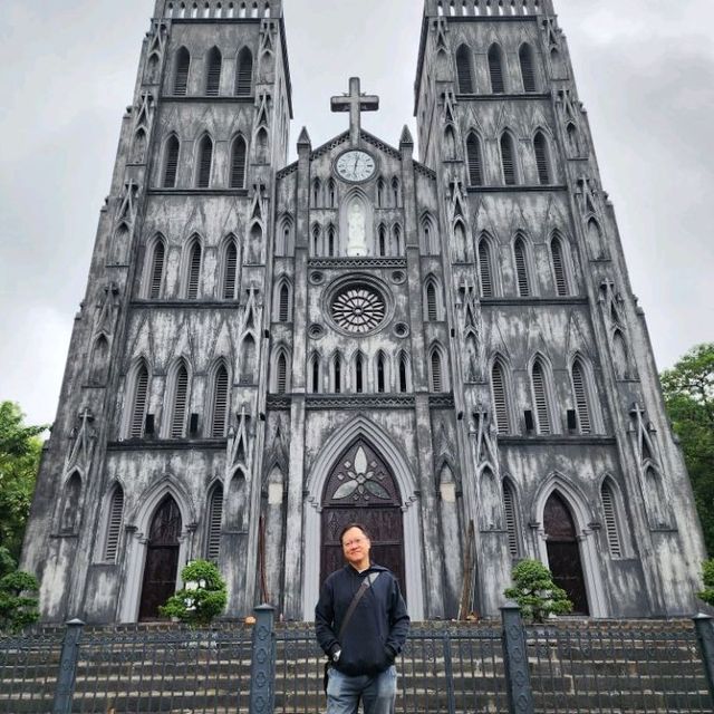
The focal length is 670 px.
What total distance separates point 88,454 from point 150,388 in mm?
2588

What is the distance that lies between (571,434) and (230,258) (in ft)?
38.4

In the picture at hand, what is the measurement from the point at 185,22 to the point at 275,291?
1263cm

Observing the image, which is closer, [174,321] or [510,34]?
[174,321]

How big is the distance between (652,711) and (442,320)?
13.2 m

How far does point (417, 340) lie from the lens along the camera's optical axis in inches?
797

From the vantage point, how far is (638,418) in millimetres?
17984

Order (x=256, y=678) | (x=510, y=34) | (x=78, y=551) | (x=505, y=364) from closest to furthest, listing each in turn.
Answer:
(x=256, y=678)
(x=78, y=551)
(x=505, y=364)
(x=510, y=34)

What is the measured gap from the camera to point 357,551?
500 centimetres

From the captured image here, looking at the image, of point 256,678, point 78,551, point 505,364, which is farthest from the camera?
point 505,364

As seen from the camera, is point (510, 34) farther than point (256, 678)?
Yes

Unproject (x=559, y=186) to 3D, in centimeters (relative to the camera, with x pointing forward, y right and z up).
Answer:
(2252, 679, 571)

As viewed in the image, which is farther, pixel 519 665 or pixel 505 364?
pixel 505 364

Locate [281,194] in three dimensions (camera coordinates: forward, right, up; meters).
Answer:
(22.98, -2.58, 5.56)

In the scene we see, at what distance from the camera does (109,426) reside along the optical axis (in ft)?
60.6

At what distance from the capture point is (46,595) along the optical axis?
52.3 ft

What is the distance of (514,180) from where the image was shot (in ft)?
75.5

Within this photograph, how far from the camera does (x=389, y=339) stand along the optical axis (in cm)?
2053

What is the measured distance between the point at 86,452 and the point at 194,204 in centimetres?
906

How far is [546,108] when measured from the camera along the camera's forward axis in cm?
2408

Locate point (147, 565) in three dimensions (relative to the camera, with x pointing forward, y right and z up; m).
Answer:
(17.48, -5.45, -5.42)

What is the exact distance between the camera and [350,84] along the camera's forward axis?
25.1m

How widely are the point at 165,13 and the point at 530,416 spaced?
2069cm
